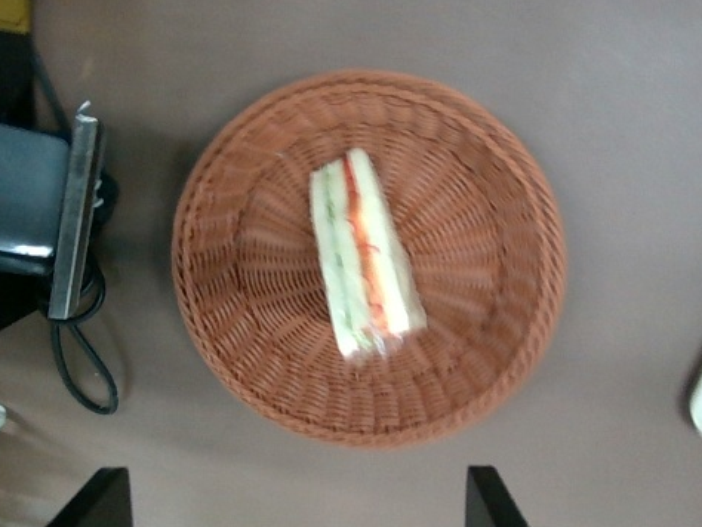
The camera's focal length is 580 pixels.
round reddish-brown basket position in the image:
(x=224, y=324)
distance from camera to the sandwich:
39.1 cm
